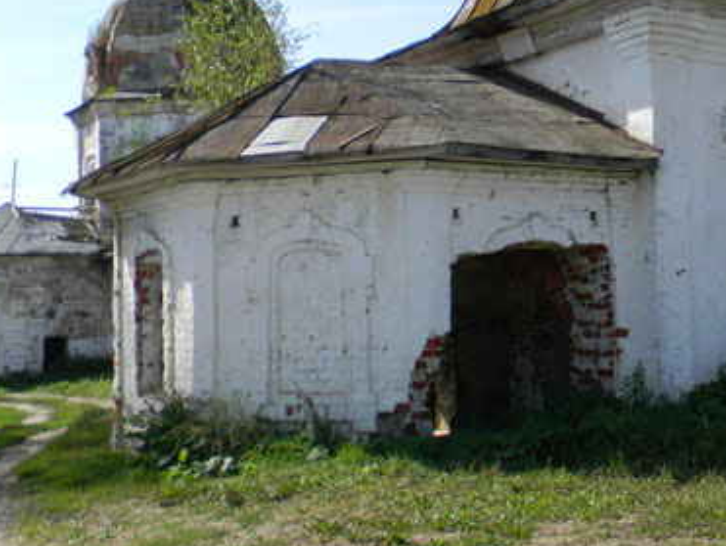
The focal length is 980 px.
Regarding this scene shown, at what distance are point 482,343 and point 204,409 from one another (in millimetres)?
4360

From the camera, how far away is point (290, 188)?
9.70 metres

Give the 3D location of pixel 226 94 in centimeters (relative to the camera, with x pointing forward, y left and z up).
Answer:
(1995, 272, 359)

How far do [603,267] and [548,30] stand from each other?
3327 millimetres

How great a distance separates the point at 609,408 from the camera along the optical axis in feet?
31.0

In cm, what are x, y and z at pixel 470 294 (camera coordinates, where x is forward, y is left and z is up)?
(1282, -141, -28)

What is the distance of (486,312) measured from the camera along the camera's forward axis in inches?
507

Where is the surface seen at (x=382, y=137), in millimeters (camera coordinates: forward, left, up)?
(9270, -189, 1284)

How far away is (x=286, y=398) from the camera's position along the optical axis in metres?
9.66

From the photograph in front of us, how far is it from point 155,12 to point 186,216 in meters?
16.1

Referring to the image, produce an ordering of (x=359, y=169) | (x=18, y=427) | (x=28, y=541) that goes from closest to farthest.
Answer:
(x=28, y=541) → (x=359, y=169) → (x=18, y=427)

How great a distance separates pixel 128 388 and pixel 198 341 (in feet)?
8.08

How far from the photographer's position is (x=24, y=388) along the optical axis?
23293 millimetres

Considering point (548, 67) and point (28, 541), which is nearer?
point (28, 541)

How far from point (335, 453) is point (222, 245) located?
7.63ft

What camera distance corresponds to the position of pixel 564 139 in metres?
10.0

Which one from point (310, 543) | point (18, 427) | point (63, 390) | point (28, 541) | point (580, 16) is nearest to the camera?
point (310, 543)

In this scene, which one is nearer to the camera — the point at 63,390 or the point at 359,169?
the point at 359,169

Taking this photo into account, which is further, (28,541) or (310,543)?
(28,541)

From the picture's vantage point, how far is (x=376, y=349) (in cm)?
939

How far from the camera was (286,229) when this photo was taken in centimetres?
970

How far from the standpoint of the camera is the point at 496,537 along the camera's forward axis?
6549 mm

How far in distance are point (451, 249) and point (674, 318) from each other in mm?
2698
